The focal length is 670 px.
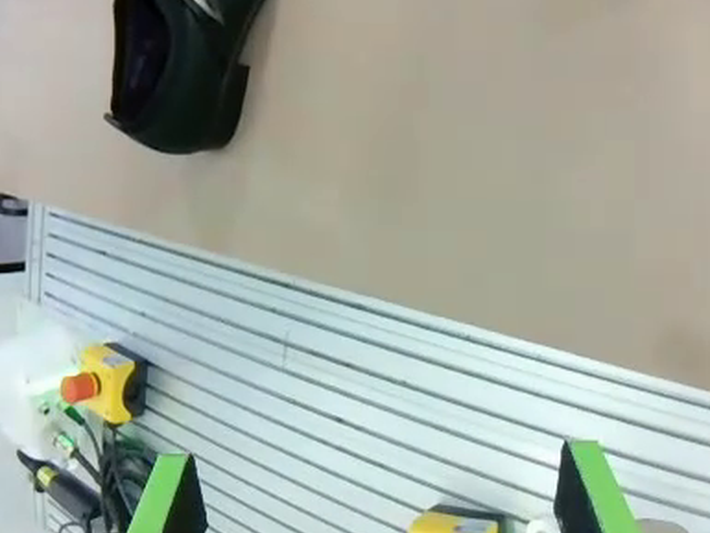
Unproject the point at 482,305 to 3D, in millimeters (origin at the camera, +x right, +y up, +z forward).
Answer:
(83, -25, 429)

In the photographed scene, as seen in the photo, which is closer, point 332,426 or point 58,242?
point 332,426

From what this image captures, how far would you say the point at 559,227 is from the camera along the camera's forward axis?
0.393 meters

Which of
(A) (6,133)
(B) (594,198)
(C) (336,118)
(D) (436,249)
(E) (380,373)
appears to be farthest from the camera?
(A) (6,133)

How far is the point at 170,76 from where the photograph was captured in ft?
1.477

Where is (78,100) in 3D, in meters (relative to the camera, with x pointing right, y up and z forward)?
(-0.287, 0.172, 0.639)

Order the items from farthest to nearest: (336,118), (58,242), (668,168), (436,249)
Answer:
(58,242), (336,118), (436,249), (668,168)

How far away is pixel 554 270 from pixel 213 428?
20.00 inches

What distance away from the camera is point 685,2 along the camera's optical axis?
0.335 metres

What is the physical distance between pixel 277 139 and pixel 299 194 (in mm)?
47

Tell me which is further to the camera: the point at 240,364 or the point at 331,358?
the point at 240,364

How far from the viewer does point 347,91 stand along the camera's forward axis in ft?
1.524

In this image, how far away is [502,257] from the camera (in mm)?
416

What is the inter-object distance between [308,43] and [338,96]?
51mm

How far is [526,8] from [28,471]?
3.483 ft

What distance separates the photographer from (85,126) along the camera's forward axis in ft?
2.080

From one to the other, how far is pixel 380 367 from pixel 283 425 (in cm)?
14.9

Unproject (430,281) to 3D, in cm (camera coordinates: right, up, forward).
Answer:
(5.1, -1.0, 44.6)

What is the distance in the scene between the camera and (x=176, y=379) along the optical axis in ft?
2.614

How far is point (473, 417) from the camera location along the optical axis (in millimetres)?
583

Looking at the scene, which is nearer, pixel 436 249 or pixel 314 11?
pixel 436 249

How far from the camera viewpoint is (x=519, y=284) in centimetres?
41.3

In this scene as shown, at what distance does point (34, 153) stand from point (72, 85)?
0.345 feet
